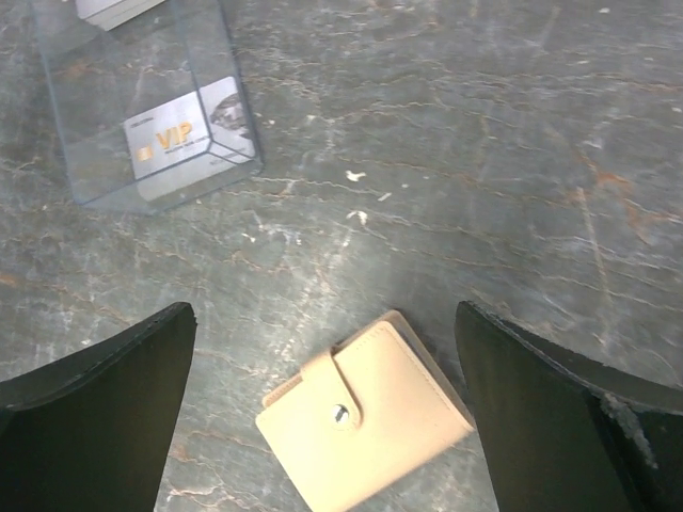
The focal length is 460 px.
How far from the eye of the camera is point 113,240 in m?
0.32

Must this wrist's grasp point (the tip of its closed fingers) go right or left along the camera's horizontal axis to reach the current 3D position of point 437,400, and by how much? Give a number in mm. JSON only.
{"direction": "right", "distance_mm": 55}

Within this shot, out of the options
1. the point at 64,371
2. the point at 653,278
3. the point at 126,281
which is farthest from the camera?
the point at 126,281

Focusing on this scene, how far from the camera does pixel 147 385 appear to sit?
107 millimetres

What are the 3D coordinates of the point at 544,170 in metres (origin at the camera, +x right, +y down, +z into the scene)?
(0.108, -0.046, 0.247)

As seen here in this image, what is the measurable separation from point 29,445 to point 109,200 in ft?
0.94

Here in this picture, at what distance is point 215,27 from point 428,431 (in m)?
0.28

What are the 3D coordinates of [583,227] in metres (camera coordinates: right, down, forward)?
(0.126, -0.015, 0.242)

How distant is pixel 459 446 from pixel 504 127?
0.583 ft

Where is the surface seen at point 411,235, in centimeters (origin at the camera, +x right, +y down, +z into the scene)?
(4.0, -1.2, 26.6)

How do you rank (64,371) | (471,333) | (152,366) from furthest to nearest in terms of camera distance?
(471,333)
(152,366)
(64,371)

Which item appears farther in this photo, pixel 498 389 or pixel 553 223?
pixel 553 223

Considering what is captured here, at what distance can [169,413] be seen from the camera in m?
0.12

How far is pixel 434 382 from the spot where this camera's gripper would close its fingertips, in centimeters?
11.8

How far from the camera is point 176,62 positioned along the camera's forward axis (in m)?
0.31

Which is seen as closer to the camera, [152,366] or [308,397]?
[152,366]

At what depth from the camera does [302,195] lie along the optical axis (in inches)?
11.18

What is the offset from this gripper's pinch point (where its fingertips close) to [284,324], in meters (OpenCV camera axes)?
(-0.030, 0.025, 0.137)

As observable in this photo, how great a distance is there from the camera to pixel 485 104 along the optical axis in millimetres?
256

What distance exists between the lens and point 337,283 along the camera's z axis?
277 mm

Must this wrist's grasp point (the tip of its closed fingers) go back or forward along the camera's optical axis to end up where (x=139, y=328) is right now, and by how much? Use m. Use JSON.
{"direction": "back", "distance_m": 0.035}

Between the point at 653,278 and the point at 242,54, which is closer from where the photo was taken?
the point at 653,278

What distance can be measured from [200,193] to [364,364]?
6.04 inches

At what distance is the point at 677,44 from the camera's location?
0.761 feet

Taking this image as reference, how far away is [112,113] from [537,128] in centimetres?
28.1

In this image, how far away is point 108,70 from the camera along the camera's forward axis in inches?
12.81
